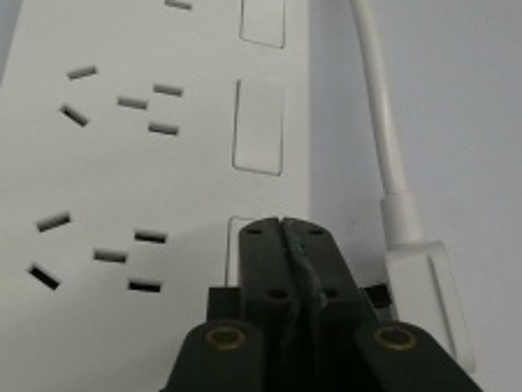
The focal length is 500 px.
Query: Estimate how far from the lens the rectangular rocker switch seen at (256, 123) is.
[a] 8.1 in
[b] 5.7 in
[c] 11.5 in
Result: [b]
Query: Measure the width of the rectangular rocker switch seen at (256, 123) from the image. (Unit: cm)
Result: 1.4 cm
